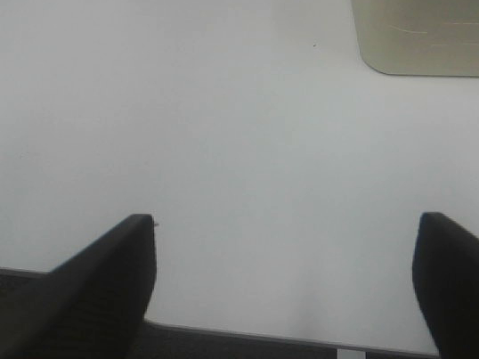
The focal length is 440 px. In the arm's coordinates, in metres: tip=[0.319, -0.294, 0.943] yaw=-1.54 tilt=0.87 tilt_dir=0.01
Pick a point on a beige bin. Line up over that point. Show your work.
Beige bin: at (450, 3)
Going straight down, the gripper lands at: (268, 325)
Error right in the image ≈ 0.140 m
Error up in the image ≈ 0.230 m
Image right, in the arm's axes = (cos(yaw), sin(yaw)) = (cos(-1.54), sin(-1.54)) = (0.031, -1.000)
Image up, in the arm's axes = (-sin(yaw), cos(yaw)) = (1.000, 0.031)
Move = error right × image right + error up × image up = 0.140 × (0.031, -1.000) + 0.230 × (1.000, 0.031) = (0.234, -0.133) m
Goal = tip + move = (0.319, -0.294) + (0.234, -0.133) = (0.553, -0.427) m
Length of the move = √(0.234² + (-0.133)²) = 0.269 m
Lined up before the move (within 0.02 m)? 0.269 ≥ 0.02, so no
